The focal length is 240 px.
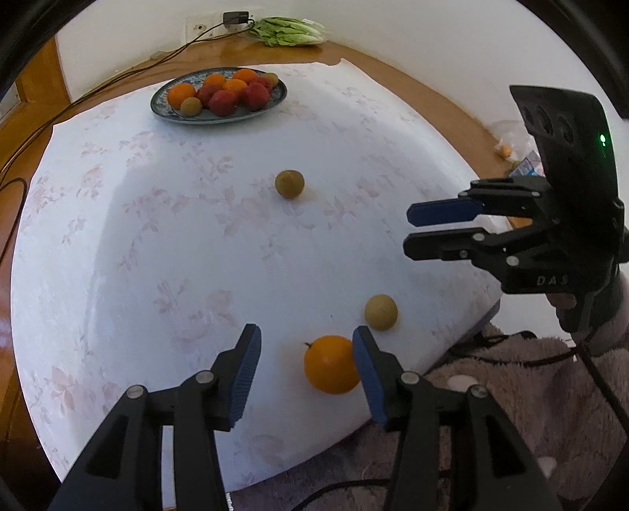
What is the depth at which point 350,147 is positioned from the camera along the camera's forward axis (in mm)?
256

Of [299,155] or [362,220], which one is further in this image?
[299,155]

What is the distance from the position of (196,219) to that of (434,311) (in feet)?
0.669

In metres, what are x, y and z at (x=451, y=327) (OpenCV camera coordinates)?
(0.118, 0.060, 0.178)

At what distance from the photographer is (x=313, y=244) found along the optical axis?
0.183 metres

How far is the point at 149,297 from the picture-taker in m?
0.133

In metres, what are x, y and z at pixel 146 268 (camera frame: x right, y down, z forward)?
(-0.118, 0.008, 0.141)

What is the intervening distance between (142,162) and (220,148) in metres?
0.081

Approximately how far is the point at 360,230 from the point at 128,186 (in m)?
0.212

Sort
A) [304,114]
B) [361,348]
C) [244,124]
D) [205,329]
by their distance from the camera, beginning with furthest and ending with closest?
[304,114] → [244,124] → [205,329] → [361,348]

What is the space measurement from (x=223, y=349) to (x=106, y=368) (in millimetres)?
87

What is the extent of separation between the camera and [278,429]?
117mm

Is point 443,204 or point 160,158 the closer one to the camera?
point 443,204

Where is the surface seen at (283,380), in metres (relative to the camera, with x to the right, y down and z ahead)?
(-0.018, 0.075, 0.132)

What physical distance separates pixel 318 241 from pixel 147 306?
0.435 feet

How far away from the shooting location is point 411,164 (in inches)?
10.65

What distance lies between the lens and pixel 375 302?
0.155 metres

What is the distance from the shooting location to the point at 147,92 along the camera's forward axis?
25.0 centimetres

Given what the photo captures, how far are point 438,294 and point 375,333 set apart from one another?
0.074 metres

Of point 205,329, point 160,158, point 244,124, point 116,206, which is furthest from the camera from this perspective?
point 244,124

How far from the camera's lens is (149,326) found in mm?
124

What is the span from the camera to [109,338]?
0.364 ft

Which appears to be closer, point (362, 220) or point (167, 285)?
point (167, 285)
